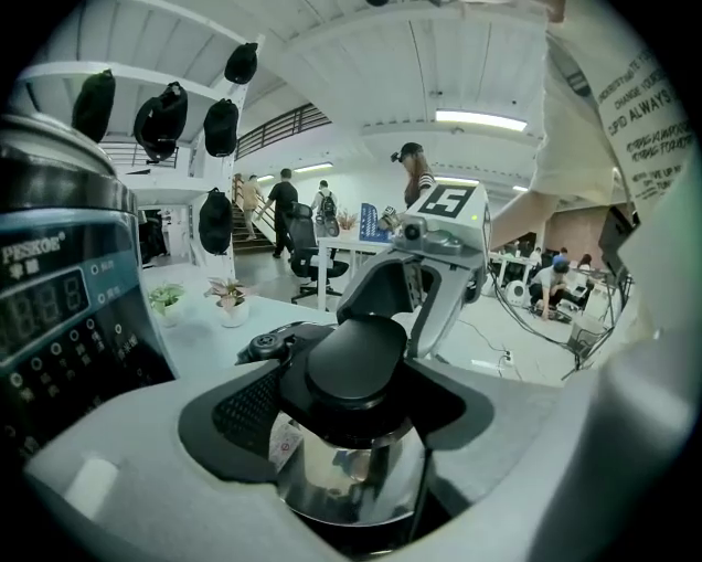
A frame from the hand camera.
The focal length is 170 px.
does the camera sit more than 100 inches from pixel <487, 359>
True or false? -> false
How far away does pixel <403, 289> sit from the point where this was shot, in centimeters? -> 20 centimeters, roughly.
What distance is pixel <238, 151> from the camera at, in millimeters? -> I'd estimate 3716 millimeters.
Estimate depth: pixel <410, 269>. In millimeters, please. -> Somewhere near 184 millimeters.
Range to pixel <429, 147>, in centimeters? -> Roughly 283 centimeters.
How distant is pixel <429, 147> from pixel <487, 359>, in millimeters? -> About 3971 millimeters apart.
